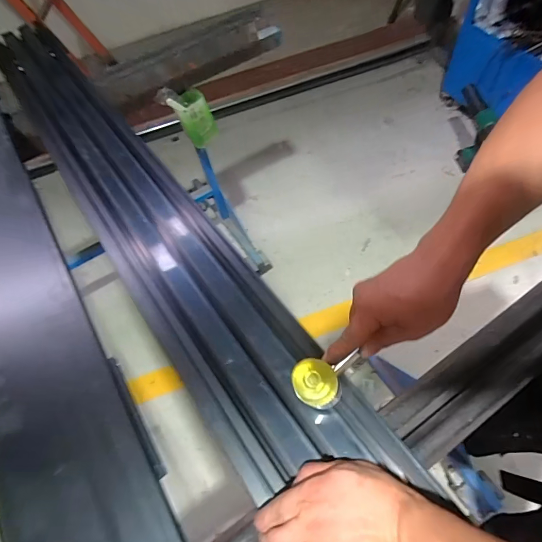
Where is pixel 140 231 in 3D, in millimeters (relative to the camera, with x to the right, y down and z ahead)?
(-221, -67, 597)

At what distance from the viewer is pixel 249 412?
0.430m

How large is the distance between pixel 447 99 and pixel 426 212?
0.819 metres

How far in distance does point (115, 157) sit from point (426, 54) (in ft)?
7.776

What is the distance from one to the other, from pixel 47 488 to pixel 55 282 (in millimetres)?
284

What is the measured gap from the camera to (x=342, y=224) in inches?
65.95

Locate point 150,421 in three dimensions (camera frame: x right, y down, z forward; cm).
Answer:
(-44.4, 55.3, 129.3)

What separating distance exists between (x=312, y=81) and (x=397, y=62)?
595 millimetres

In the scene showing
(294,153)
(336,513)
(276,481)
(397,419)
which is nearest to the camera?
(336,513)

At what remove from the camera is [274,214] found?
5.744ft

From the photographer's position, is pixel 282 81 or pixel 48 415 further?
pixel 282 81

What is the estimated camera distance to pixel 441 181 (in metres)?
1.760

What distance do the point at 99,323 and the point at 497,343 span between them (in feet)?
4.741

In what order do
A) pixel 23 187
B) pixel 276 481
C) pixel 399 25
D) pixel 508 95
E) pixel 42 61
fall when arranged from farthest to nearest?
pixel 399 25
pixel 508 95
pixel 42 61
pixel 23 187
pixel 276 481

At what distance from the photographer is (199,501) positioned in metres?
1.158

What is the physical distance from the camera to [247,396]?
0.437m

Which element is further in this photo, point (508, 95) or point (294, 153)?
point (294, 153)

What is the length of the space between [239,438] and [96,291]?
1.368 metres

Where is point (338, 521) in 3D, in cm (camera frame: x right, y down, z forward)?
(6.3, 23.3, 32.7)

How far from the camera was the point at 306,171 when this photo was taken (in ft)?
6.271

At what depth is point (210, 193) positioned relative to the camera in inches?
55.09

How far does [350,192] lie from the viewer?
178.2cm

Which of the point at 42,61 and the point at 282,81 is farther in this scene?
the point at 282,81
